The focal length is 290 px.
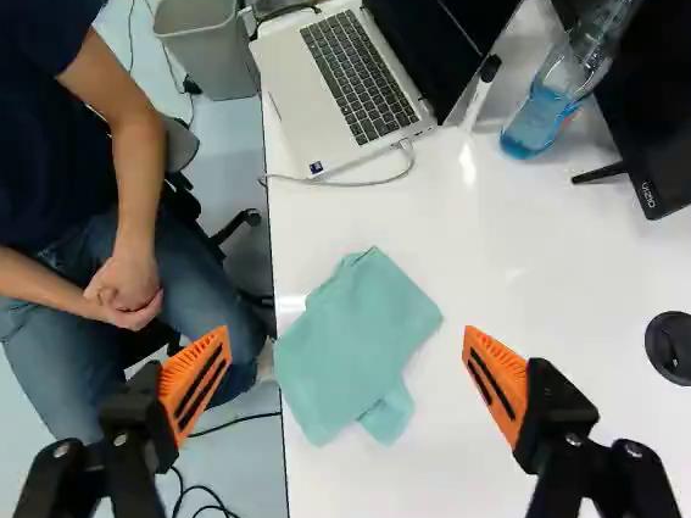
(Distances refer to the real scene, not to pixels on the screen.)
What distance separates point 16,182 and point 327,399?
54.6cm

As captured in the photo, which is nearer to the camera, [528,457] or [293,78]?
[528,457]

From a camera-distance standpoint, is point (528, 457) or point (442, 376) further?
point (442, 376)

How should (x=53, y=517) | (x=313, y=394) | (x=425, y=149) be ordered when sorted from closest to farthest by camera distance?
(x=53, y=517), (x=313, y=394), (x=425, y=149)

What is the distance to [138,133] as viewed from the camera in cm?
48.5

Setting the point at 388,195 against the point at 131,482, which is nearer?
the point at 131,482

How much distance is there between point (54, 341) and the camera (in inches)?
20.59

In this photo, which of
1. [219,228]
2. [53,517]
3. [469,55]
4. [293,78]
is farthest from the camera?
[219,228]

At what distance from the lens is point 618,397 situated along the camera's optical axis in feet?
1.117

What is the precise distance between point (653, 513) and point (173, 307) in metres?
0.641

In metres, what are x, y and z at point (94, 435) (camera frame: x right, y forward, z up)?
(-0.466, 0.515, -0.329)

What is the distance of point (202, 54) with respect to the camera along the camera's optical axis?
127.9cm

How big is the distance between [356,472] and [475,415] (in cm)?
16.0

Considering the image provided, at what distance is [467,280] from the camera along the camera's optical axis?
39.7cm

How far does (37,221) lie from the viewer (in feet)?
1.551

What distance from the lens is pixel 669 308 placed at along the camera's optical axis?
1.195 ft

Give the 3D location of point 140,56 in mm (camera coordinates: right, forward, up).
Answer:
(-1201, 1705, 1188)

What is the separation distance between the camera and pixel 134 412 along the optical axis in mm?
102

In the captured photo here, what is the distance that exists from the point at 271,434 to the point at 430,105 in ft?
3.785

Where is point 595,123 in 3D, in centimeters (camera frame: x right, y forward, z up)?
(38.2, 44.9, 20.7)

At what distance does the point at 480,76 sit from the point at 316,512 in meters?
0.572

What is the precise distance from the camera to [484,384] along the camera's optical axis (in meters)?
0.150

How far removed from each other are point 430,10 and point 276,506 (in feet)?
4.626
